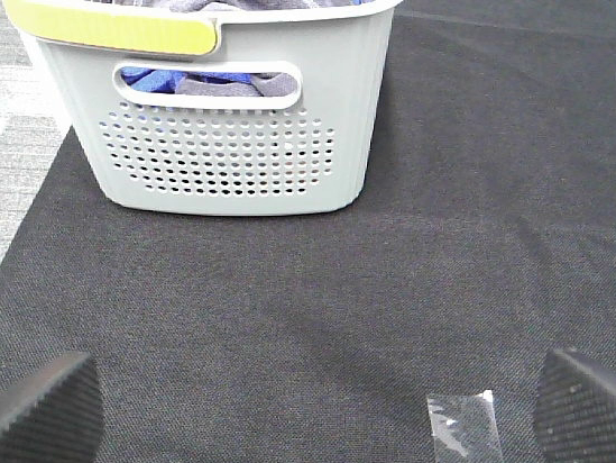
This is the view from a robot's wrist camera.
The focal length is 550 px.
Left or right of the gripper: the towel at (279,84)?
left
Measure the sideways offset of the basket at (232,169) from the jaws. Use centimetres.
left 6.2 centimetres
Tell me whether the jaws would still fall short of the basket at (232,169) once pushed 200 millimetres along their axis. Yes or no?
yes
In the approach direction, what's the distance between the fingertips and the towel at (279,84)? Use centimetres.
27.9 centimetres
